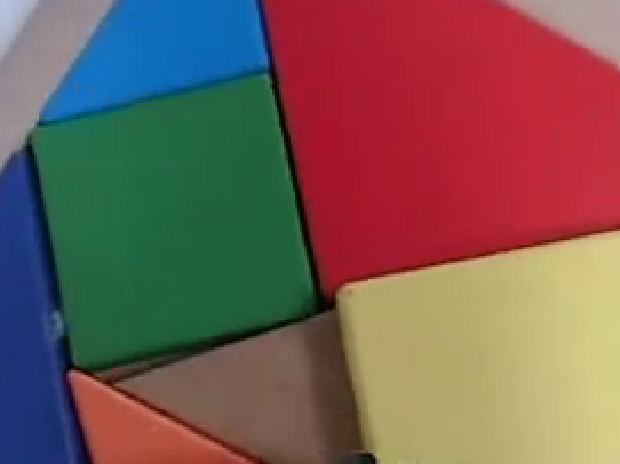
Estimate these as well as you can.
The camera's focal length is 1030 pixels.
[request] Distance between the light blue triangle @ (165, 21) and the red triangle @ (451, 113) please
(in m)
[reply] 0.045 meters.
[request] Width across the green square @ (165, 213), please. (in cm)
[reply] 3.6 centimeters.
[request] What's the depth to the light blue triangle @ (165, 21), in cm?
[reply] 15.3 centimeters.
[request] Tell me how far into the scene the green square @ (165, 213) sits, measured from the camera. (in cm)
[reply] 15.1 centimeters.
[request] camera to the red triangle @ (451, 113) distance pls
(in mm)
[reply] 150 millimeters.
